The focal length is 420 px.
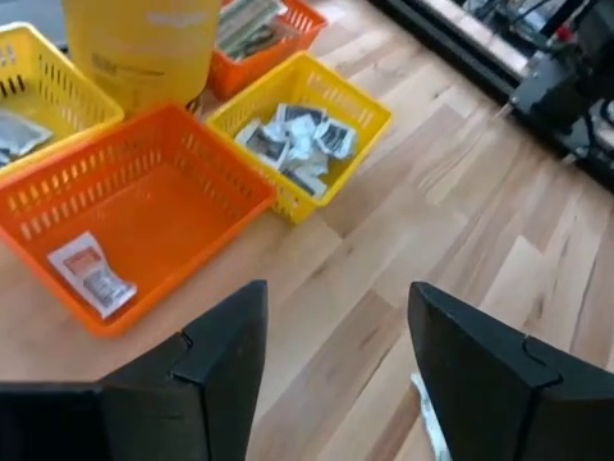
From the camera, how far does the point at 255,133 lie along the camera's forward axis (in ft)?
1.19

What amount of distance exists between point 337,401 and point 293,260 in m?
0.11

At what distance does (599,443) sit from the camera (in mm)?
47

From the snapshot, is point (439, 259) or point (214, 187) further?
point (439, 259)

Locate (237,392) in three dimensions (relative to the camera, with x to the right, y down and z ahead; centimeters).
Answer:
(-1.3, 3.0, 7.7)

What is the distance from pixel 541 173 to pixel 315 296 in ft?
1.25

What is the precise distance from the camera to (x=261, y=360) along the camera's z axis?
0.322 ft

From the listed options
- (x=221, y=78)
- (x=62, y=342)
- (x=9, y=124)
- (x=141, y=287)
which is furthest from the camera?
(x=221, y=78)

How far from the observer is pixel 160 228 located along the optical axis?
0.31 m

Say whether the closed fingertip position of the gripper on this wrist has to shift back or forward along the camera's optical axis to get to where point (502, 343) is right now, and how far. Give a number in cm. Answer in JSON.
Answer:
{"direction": "back", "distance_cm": 3.8}

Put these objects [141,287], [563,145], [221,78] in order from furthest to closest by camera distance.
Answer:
[563,145]
[221,78]
[141,287]

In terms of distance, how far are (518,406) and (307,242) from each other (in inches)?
11.71

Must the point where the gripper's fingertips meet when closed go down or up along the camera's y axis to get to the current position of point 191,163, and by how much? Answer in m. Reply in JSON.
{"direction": "up", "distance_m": 0.074}

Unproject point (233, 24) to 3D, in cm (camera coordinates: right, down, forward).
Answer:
(-7.5, -21.0, 42.2)

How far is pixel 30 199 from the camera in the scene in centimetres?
25.5

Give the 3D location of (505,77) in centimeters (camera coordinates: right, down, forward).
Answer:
(29.1, -22.4, 60.9)

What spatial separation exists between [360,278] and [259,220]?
0.10 meters

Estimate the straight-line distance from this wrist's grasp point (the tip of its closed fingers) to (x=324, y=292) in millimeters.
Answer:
229

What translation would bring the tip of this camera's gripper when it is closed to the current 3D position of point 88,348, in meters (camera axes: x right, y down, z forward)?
(-0.146, 0.055, 0.148)

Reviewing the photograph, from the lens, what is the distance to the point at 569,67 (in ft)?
1.77

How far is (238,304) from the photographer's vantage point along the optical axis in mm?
90

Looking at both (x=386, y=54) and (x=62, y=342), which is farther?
(x=386, y=54)

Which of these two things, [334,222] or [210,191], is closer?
[210,191]

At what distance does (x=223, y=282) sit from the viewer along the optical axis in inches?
12.28

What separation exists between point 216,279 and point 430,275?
0.640 ft

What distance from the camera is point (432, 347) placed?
89 mm

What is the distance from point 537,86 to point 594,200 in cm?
17.9
